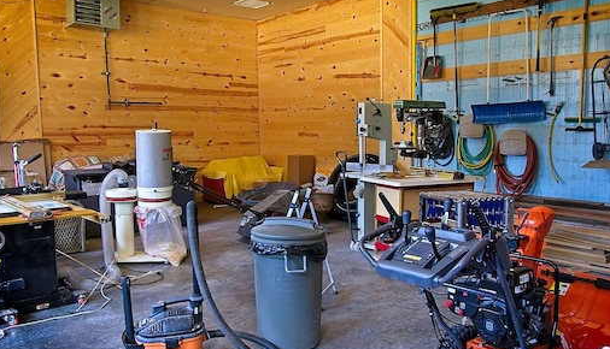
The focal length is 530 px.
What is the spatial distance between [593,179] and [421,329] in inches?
106

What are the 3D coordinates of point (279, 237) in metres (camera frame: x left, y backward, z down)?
(0.14, -2.79, 0.34)

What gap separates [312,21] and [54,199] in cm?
487

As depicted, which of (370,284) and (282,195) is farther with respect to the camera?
(282,195)

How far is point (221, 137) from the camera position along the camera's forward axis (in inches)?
338

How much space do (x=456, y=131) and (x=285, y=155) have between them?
3.32m

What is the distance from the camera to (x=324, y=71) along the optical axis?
7.78 m

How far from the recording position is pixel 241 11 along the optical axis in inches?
322

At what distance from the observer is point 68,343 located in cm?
318

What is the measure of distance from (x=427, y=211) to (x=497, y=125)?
307cm

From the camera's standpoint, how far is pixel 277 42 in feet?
28.0

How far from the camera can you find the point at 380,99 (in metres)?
6.93

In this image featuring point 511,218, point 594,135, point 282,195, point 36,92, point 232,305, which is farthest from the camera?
point 36,92

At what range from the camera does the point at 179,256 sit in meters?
4.89

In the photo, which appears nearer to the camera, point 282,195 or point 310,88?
point 282,195

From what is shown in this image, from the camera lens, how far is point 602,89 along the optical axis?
471 cm

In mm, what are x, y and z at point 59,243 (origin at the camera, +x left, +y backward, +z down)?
(2453, -5343, 695)

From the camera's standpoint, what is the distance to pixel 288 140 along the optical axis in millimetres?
8478

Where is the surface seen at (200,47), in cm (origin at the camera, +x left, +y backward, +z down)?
(162, -830, -198)

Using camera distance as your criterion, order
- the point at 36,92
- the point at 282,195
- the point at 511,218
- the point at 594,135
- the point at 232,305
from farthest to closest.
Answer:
the point at 36,92 > the point at 282,195 > the point at 594,135 > the point at 232,305 > the point at 511,218

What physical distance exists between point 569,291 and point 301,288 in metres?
1.36

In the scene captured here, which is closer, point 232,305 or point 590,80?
point 232,305

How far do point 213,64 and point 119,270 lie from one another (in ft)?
15.5
